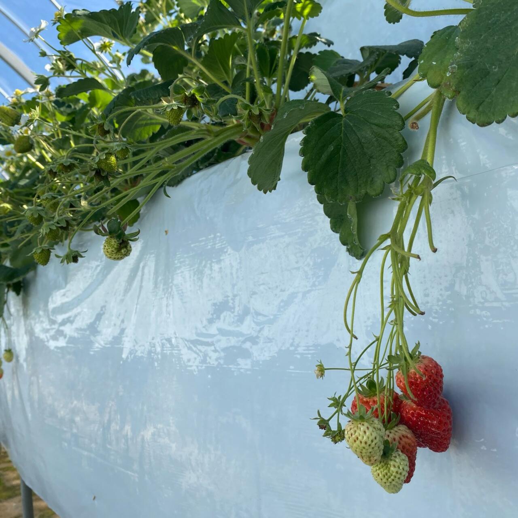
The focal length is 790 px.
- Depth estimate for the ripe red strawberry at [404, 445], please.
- 50.4 cm
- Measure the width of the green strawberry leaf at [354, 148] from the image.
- 7.0 cm
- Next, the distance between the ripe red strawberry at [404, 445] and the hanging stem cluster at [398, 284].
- 10.3 cm
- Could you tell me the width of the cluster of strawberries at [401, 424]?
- 8.0 cm
